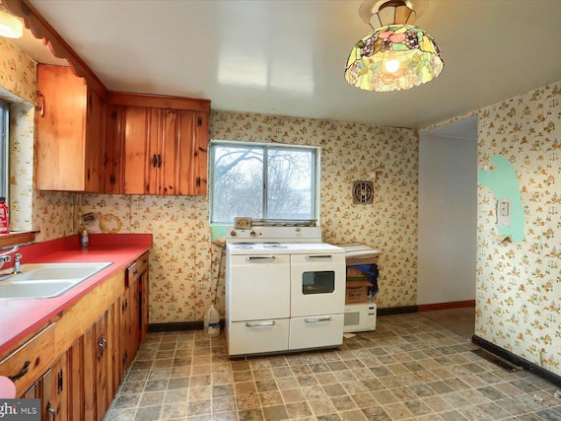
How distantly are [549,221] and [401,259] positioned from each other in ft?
5.14

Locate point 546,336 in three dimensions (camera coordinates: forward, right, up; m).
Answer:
(2.17, 2.05, -0.97)

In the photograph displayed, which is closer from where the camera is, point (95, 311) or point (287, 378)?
point (95, 311)

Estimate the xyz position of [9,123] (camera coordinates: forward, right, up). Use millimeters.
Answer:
(2020, -1844, 592)

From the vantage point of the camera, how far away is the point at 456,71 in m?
2.04

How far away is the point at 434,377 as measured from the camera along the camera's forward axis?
219cm

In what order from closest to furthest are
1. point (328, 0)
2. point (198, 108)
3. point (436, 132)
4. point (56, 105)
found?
point (328, 0) < point (56, 105) < point (198, 108) < point (436, 132)

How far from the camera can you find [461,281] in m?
3.73

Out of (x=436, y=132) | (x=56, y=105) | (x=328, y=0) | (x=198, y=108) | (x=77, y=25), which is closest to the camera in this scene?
(x=328, y=0)

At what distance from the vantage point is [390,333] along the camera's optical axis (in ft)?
9.73

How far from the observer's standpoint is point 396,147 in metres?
3.50

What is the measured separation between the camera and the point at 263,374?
2231 millimetres

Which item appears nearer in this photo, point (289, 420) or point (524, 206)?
point (289, 420)

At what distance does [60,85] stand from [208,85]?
1039 millimetres

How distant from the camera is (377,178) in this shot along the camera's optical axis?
345cm

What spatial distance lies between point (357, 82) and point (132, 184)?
212 centimetres

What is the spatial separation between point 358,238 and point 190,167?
202 centimetres

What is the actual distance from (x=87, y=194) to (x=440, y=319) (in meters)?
4.01

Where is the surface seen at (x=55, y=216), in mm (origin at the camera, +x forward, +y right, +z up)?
(2370, -1801, -47)

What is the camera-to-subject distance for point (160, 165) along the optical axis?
8.80 feet

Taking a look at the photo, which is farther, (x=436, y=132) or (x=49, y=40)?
(x=436, y=132)

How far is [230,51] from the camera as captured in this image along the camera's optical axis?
6.13 ft

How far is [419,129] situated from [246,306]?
9.58ft
